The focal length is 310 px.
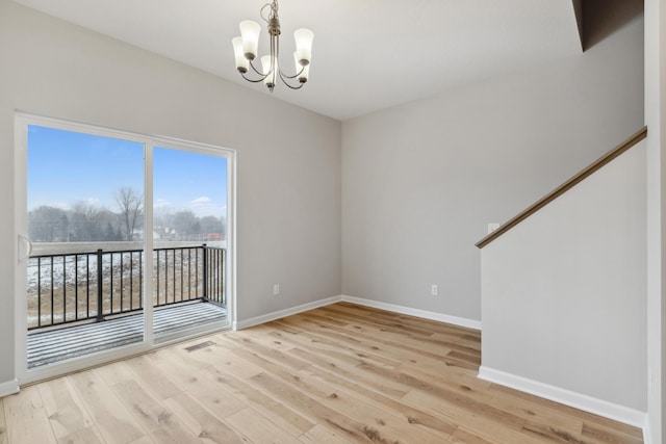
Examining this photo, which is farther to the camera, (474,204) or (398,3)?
(474,204)

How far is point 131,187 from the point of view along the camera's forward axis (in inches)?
115

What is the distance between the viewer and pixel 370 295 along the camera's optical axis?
15.0 feet

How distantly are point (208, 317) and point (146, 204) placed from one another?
1.51 m

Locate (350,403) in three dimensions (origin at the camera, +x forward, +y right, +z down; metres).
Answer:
(2.12, 0.12, 1.24)

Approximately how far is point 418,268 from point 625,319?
2.24m

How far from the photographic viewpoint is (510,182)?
3350 mm

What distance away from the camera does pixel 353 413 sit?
6.61ft

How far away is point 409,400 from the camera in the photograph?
215 centimetres

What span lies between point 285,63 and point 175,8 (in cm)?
106

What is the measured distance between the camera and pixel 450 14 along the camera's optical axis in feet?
7.74

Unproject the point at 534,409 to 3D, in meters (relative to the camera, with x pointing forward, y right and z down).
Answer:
(2.04, 1.32, 1.23)

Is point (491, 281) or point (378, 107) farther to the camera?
point (378, 107)

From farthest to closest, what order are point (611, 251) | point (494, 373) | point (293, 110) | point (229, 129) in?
point (293, 110), point (229, 129), point (494, 373), point (611, 251)

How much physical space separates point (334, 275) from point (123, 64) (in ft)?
11.7

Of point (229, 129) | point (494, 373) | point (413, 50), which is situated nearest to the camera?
point (494, 373)

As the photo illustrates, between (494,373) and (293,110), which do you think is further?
(293,110)

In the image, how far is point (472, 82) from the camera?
3541mm

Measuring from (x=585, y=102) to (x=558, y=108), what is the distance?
21 centimetres

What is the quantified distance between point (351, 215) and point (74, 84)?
3458 millimetres

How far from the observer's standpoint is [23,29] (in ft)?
7.54

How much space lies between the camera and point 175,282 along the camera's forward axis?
368 cm

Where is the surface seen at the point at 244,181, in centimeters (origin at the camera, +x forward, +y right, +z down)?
(367, -104, -48)
